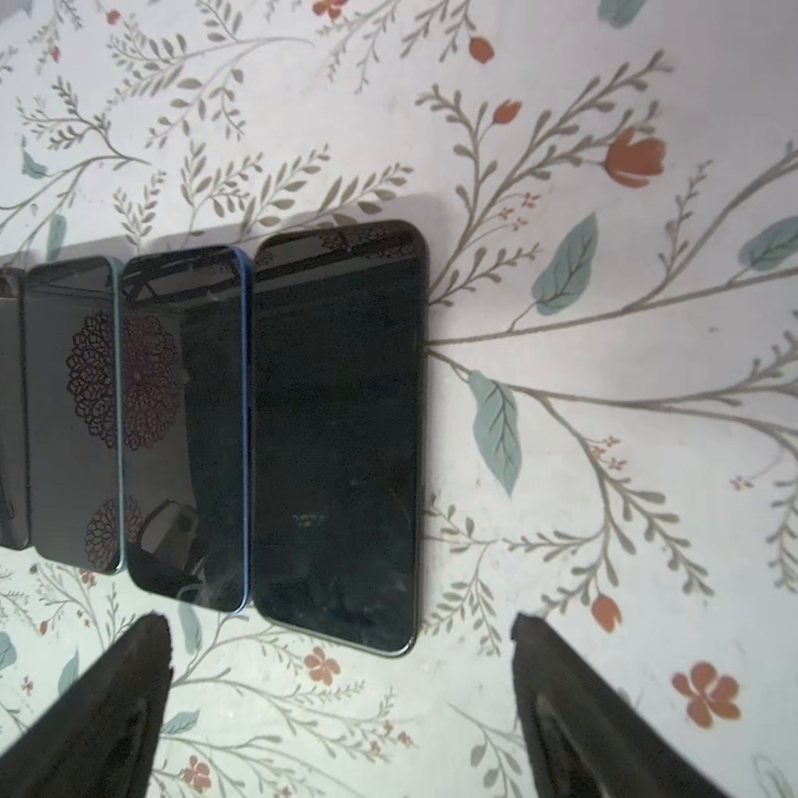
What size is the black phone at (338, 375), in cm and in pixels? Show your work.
Physical span: about 14.7 cm
Endpoints: (331, 637), (342, 227)
Span in pixels = sqrt((342 - 331)^2 + (637 - 227)^2) = 410 px
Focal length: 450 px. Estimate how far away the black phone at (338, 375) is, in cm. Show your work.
Distance from the camera = focal length * physical span / span in pixels = 450 * 14.7 / 410 = 16.1 cm
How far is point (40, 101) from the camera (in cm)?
24.7
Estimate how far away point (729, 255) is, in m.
0.127
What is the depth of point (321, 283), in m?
0.170
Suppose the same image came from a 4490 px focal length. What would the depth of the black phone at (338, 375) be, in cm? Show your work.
Distance from the camera = focal length * physical span / span in pixels = 4490 * 14.7 / 410 = 161.0 cm
